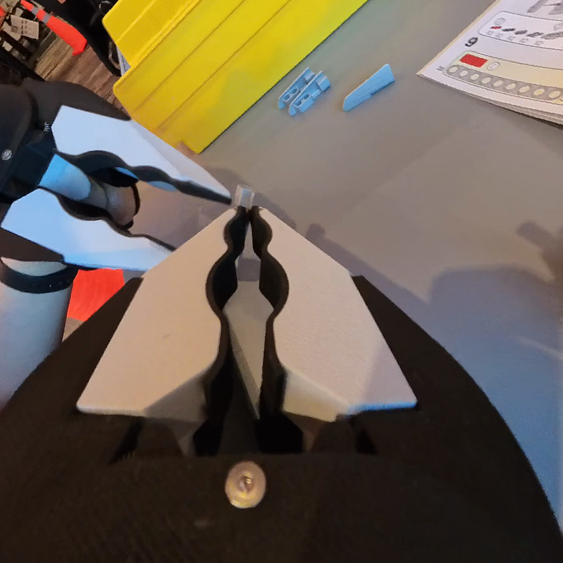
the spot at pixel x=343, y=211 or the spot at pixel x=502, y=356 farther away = spot at pixel x=343, y=211
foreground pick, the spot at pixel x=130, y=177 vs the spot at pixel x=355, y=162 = spot at pixel x=130, y=177
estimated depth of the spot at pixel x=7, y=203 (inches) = 6.3
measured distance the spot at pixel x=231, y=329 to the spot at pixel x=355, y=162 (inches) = 5.4
